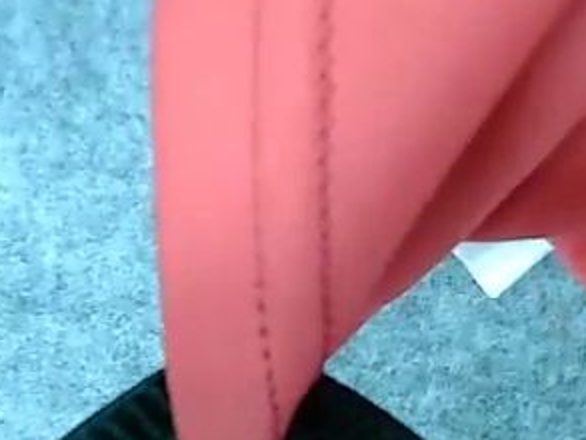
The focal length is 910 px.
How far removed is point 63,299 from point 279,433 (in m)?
0.074

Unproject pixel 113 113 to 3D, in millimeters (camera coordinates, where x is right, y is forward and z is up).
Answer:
(-31, 154, 18)

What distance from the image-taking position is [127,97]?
0.501 ft

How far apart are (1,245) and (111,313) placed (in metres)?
0.024

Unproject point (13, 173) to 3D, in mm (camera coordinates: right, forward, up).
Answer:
(-49, 159, 8)

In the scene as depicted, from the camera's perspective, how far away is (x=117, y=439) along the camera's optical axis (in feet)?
0.353

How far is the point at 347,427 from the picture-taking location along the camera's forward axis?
0.111 meters

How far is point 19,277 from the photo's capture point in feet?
0.557

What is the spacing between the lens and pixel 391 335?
17.5 cm

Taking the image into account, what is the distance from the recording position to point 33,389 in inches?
7.16

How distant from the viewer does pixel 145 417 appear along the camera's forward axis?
4.40 inches

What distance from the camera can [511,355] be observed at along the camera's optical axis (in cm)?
17.7

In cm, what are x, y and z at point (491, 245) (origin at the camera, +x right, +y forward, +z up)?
(3.5, 16.3, -0.4)

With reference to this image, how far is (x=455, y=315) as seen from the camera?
6.80 inches
